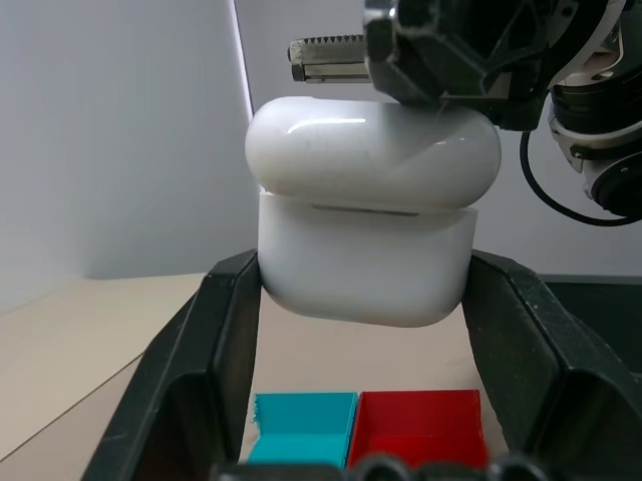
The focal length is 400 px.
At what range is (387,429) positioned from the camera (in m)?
0.246

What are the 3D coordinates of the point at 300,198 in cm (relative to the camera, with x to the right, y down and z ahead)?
(-0.4, -0.9, 8.1)

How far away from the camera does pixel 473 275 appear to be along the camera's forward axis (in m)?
0.089

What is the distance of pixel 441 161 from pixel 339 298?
0.121ft

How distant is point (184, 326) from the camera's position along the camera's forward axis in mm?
66

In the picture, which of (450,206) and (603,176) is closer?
(450,206)

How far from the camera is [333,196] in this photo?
7.8 cm

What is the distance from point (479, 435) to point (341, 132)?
0.225m

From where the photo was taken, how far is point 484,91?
2.57 inches

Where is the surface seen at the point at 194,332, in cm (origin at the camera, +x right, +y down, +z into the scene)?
(-2.1, 1.5, 6.5)

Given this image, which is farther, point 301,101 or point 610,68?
point 610,68

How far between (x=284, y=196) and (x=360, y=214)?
0.054 ft

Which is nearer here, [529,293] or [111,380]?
[529,293]

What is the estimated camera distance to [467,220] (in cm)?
8.2

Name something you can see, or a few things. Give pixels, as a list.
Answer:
- blue tray (302, 422)

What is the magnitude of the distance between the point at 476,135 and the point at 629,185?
0.767 feet

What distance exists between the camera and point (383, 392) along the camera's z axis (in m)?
0.245

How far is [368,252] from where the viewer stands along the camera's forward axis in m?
0.085
